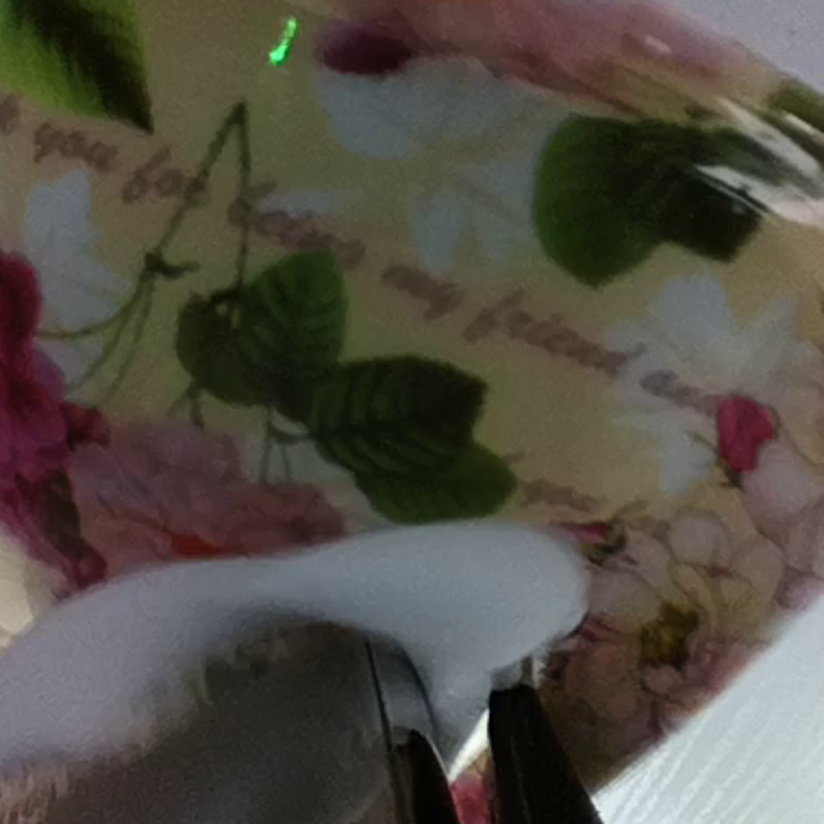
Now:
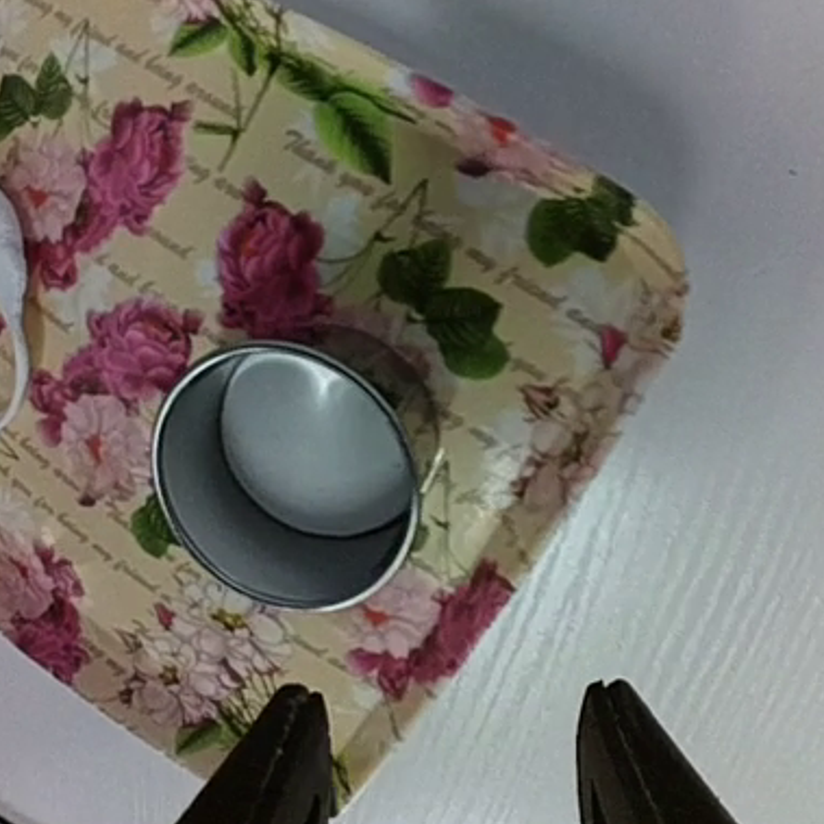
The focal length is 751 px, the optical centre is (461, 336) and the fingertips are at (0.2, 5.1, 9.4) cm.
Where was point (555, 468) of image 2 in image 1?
[630, 661]
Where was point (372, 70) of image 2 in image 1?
out of view
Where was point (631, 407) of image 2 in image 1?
[804, 598]
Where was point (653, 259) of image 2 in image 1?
out of view
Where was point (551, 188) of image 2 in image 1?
[608, 98]
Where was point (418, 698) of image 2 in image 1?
out of view
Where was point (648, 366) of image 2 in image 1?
out of view
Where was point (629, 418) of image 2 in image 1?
[794, 617]
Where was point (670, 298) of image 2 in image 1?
out of view
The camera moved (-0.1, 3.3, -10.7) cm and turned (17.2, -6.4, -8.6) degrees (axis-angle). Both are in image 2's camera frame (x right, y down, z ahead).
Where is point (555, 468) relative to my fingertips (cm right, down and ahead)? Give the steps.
Same point in image 1: (630, 661)
Lens distortion: large, but it mostly cancels out here
Without the rotation = (630, 661) rotated by (-17.2, 6.4, 8.6) degrees = (685, 1034)
Parallax in y = 1034 - 468 = 566 px
Pixels from centre = 1034 - 336 = 698 px
Depth = (focal length * move down - pixels from centre * move ahead) / parallax = (751 * 3.3 - 698 * (-10.7)) / 566 = (2478.3 - (-7468.6)) / 566 = 9946.9 / 566 = 17.6 cm
Right of the camera = (x - centre x) * depth / focal length = (555 - 461) * 17.6 / 751 = 2.2 cm
Down from the camera = (y - centre y) * depth / focal length = (468 - 336) * 17.6 / 751 = 3.1 cm
From the fingertips = (right, down, depth) - fingertips = (2.2, 3.1, 17.6) - (0.2, 5.1, 9.4) = (2.0, -2.0, 8.2) cm
Between the fingers? no
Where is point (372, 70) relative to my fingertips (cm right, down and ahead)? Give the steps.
Same point in image 1: out of view, so can't triangulate
Depth ~ 15.7 cm
Right of the camera ~ -1.9 cm
Down from the camera ~ -5.8 cm
From the fingertips = (right, down, depth) - fingertips = (-1.9, -5.8, 15.7) - (0.2, 5.1, 9.4) = (-2.1, -10.9, 6.3) cm
Between the fingers? no
